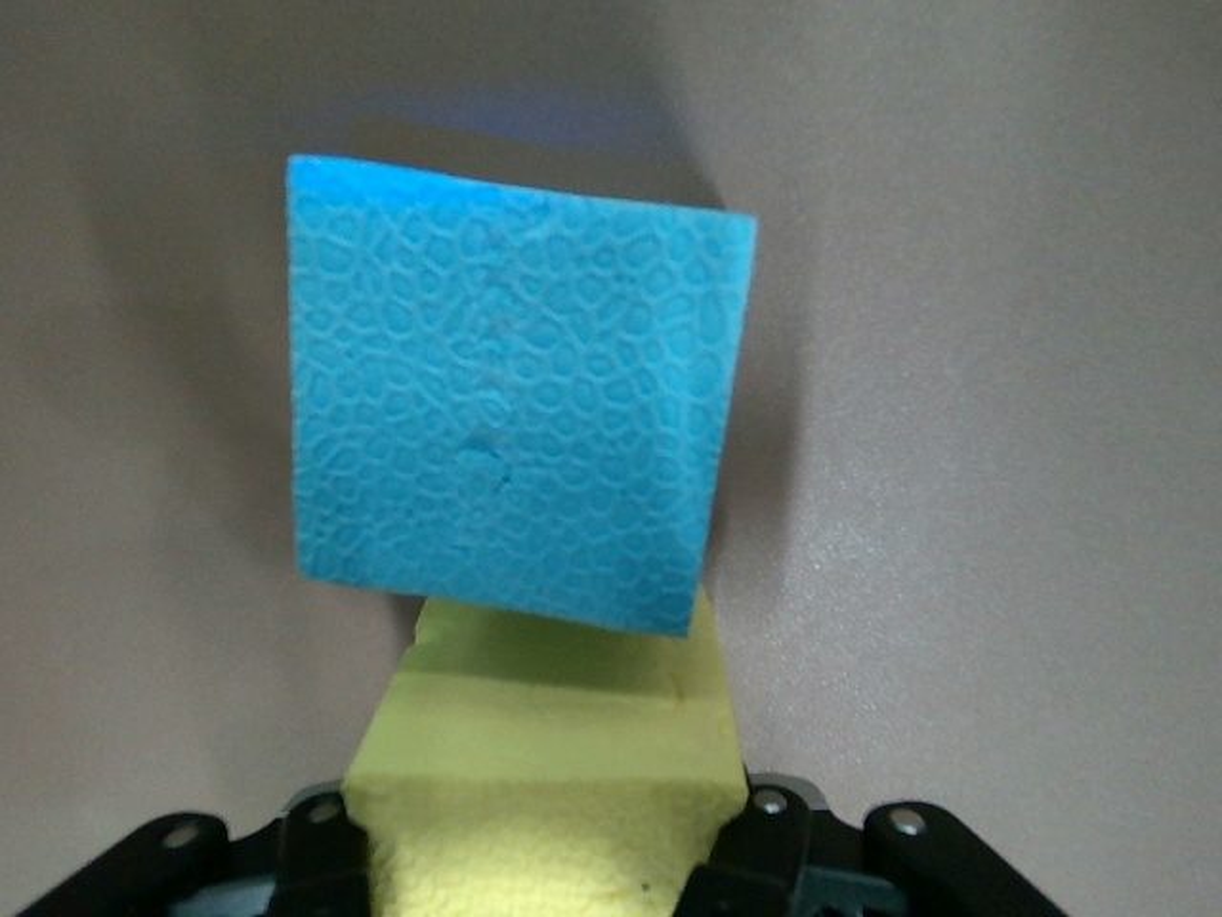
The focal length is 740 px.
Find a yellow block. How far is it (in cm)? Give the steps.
Pixel: (554, 767)
Opposite edges: (351, 764), (740, 753)
Size in pixels = sqrt((740 - 351)^2 + (764 - 753)^2) = 389 px
True size: about 5.9 cm
Depth = focal length * true size / size in pixels = 740 * 5.9 / 389 = 11.2 cm
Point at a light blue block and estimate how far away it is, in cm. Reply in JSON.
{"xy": [508, 440], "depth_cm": 10.0}
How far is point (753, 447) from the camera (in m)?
0.16
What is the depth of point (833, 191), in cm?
14.5
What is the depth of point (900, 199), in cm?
14.4
